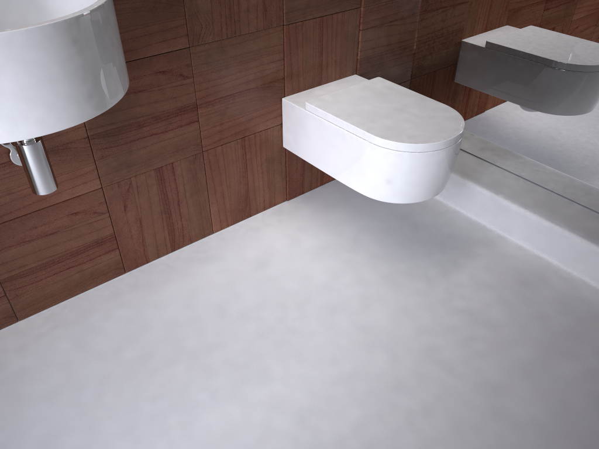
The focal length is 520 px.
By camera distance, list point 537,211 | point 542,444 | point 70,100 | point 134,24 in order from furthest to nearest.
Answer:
1. point 537,211
2. point 134,24
3. point 542,444
4. point 70,100

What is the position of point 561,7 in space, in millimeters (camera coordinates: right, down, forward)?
(756, -624, 1494)

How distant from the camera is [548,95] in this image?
162 centimetres

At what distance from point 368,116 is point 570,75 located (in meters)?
0.62

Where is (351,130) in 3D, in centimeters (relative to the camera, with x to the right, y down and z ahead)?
(15, -27, 147)

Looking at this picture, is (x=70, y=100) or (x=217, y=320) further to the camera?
(x=217, y=320)

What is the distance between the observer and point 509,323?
1.45 meters

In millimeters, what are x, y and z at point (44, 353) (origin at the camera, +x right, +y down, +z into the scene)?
(-671, 341, 1364)

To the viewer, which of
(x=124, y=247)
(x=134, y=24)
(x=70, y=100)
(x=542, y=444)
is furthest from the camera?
(x=124, y=247)

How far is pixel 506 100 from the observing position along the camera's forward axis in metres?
1.74

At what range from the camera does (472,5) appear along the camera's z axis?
1.71m

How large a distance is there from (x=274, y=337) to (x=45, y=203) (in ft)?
2.27

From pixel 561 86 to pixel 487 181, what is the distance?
38cm

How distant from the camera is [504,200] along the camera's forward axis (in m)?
1.72

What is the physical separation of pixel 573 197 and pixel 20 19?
162cm

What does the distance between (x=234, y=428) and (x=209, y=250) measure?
2.15ft

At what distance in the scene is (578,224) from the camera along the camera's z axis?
5.27 feet

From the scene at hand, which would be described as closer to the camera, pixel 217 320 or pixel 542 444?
pixel 542 444

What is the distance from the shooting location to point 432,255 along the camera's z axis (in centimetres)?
168

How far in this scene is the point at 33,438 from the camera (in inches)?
46.2

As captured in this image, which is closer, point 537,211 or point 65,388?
point 65,388

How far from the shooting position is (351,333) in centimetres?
142

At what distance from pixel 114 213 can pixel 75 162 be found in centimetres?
20
